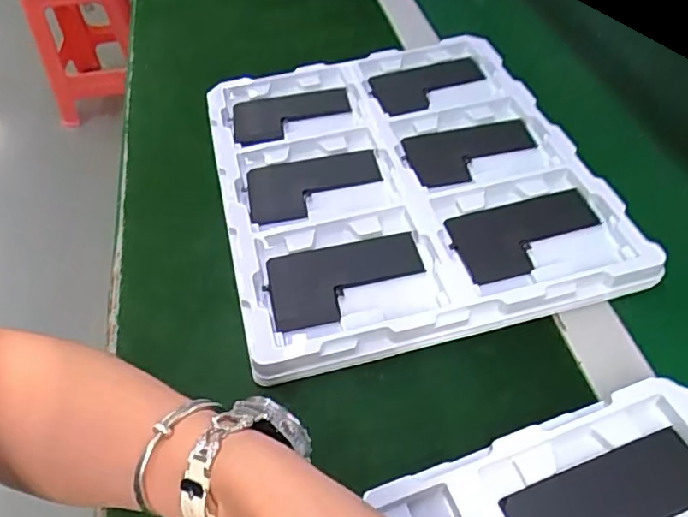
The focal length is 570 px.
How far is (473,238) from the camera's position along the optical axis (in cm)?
41.0

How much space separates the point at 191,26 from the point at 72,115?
163.5 cm

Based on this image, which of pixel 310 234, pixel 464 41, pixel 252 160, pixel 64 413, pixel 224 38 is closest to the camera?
pixel 64 413

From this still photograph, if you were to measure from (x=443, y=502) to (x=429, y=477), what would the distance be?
0.014 meters

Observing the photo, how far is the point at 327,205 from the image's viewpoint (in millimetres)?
447

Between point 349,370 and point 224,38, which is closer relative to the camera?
point 349,370

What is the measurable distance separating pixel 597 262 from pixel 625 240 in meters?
0.030

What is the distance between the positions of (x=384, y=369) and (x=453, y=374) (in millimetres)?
43

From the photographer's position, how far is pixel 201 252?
0.434 metres

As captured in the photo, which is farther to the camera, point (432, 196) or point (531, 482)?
point (432, 196)

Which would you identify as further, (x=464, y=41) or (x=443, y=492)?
(x=464, y=41)

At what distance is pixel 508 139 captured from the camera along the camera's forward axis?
1.558 feet

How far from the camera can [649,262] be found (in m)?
0.373

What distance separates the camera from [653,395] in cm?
31.9

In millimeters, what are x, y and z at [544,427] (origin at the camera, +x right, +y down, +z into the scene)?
(109, 92, 312)

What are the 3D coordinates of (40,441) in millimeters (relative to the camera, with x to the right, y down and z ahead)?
(-152, 91, 287)

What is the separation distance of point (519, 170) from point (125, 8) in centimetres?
187.8

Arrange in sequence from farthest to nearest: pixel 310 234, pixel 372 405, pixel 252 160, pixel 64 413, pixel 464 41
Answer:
pixel 464 41
pixel 252 160
pixel 310 234
pixel 372 405
pixel 64 413

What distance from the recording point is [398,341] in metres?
0.362

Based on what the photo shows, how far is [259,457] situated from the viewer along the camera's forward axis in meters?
0.243

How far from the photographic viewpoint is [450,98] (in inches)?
20.40

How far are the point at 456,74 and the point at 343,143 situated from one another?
145mm

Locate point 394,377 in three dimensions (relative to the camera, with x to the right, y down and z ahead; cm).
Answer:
(3.1, 7.4, 36.0)
